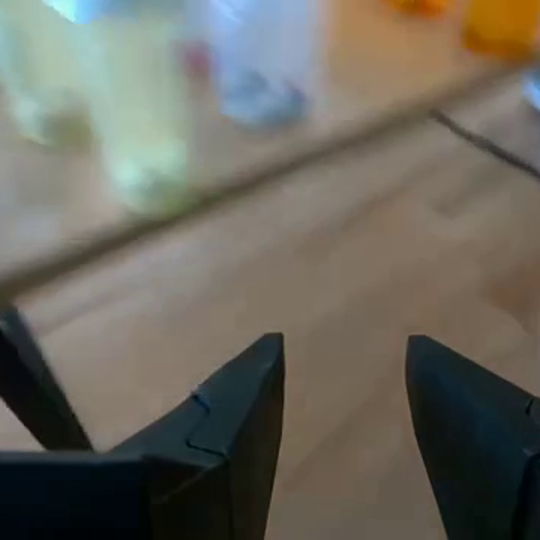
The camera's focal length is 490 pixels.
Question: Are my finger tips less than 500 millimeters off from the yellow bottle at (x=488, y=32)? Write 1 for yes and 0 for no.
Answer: 1

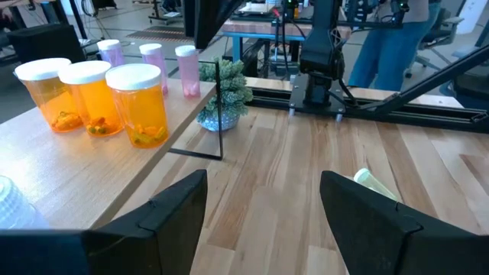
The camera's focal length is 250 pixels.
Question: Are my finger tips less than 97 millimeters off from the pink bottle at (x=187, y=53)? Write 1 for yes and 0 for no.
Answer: 0

